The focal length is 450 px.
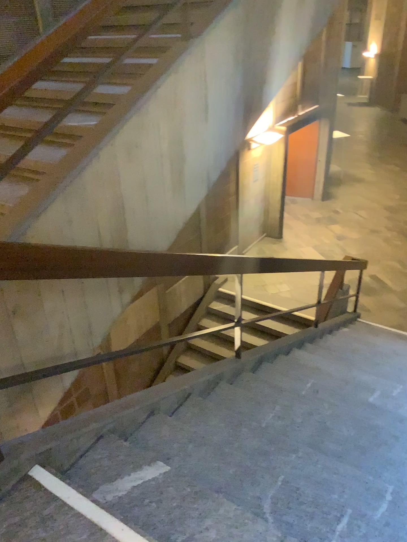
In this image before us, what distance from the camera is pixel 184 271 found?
224cm

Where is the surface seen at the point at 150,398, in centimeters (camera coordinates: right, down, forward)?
(-27, 68, 230)

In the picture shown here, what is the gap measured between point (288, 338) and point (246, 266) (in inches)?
68.1

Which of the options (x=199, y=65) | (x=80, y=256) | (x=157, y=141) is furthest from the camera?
(x=199, y=65)

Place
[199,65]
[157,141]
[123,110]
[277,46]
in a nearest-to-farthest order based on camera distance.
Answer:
1. [123,110]
2. [157,141]
3. [199,65]
4. [277,46]

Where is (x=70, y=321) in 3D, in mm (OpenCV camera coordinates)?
(-578, 247, 1958)

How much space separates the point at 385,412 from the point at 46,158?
273 cm

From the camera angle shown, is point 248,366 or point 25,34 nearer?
point 248,366

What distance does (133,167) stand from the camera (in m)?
2.08

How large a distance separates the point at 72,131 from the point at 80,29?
122cm

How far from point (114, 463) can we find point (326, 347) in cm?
298

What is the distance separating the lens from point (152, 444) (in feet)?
6.79

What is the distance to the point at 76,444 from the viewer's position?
1864 millimetres

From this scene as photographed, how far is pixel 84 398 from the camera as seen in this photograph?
2.11 m

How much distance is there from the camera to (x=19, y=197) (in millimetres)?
1858

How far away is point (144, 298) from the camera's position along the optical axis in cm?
233

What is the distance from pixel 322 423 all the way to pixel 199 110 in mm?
1938

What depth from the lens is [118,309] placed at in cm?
222

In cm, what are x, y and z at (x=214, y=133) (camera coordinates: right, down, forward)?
(7, -76, 260)

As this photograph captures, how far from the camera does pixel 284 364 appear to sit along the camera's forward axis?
3674 mm

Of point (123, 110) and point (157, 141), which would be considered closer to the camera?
point (123, 110)

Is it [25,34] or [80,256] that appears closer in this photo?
[80,256]

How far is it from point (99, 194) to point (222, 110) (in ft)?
3.47
